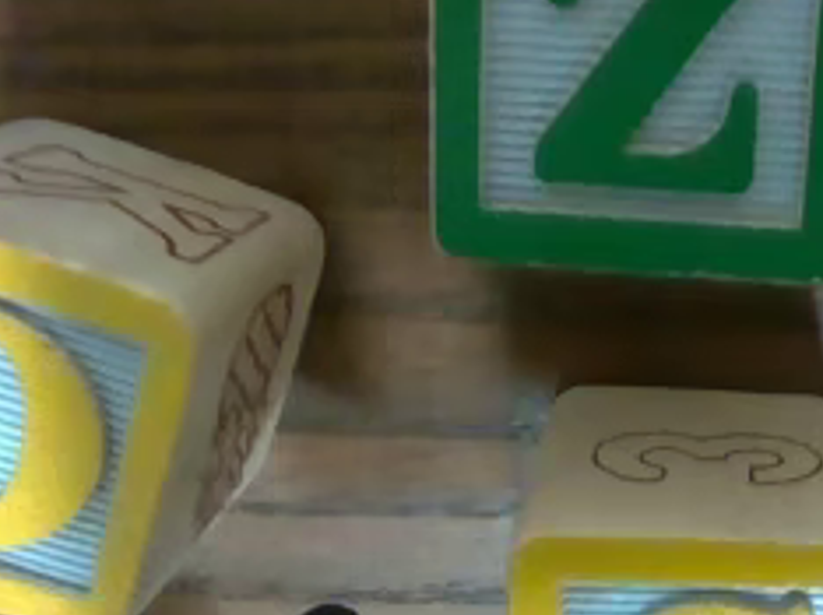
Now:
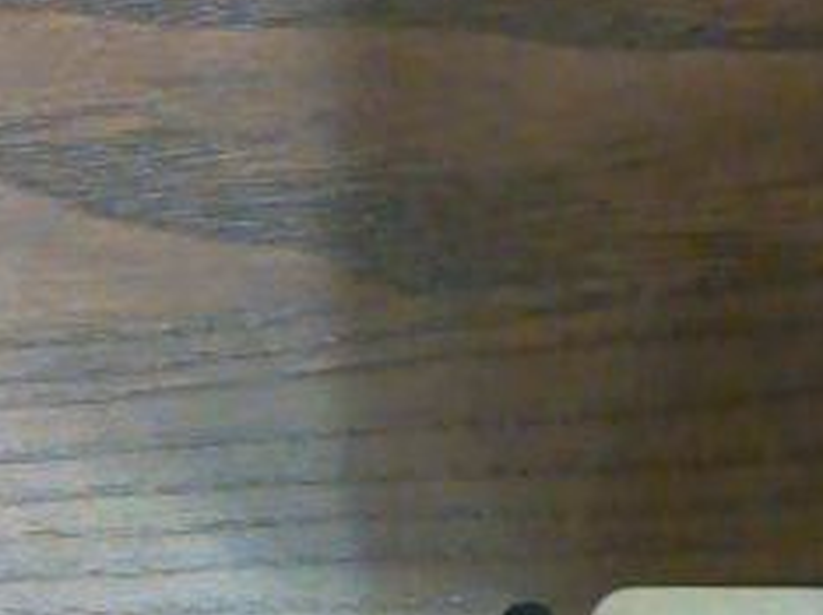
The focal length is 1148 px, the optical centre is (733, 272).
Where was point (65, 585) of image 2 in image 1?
out of view
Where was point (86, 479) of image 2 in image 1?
out of view
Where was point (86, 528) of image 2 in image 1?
out of view
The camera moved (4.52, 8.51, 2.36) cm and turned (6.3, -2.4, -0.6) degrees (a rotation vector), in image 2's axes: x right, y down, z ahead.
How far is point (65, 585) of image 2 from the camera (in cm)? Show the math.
Same point in image 1: out of view, so can't triangulate
Depth: about 10.5 cm
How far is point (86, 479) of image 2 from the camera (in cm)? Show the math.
Same point in image 1: out of view, so can't triangulate
Depth: about 10.4 cm
